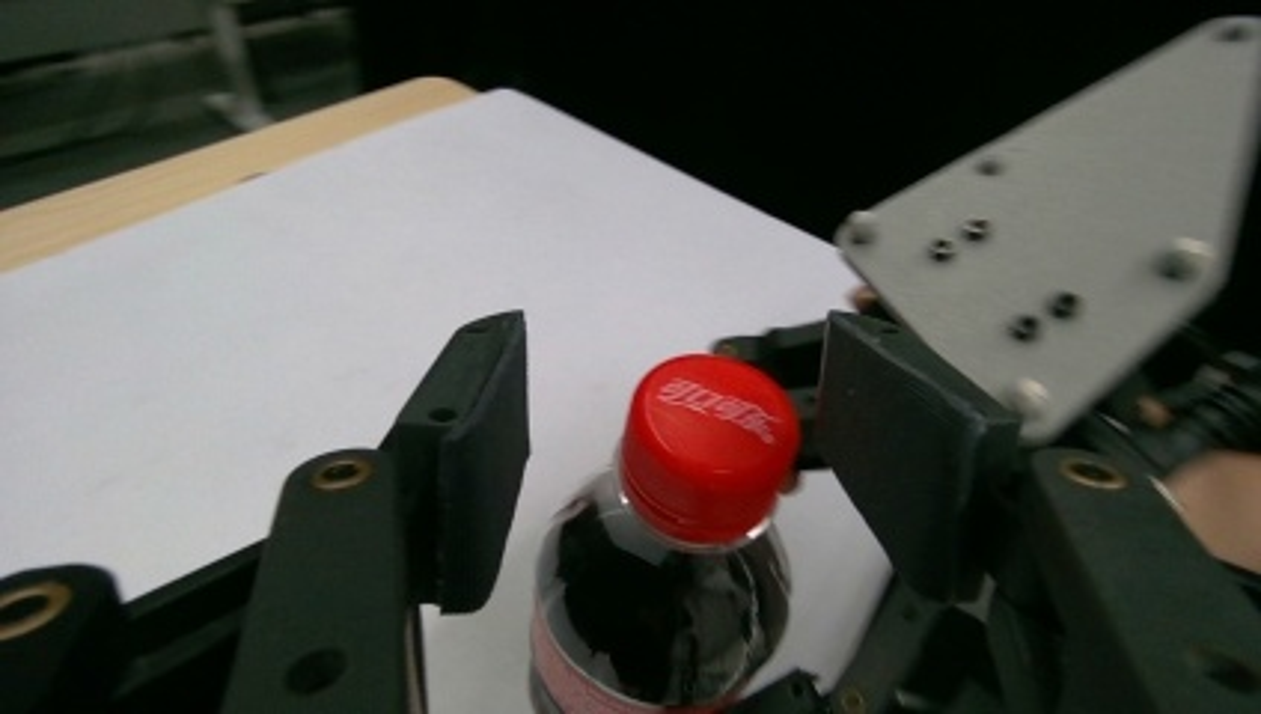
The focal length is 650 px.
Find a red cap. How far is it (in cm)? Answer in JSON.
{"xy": [712, 438], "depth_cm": 12.0}
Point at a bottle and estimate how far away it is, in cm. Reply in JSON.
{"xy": [658, 623], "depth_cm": 13.9}
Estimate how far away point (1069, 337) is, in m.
0.102
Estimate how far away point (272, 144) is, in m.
0.529
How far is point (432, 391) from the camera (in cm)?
8.5
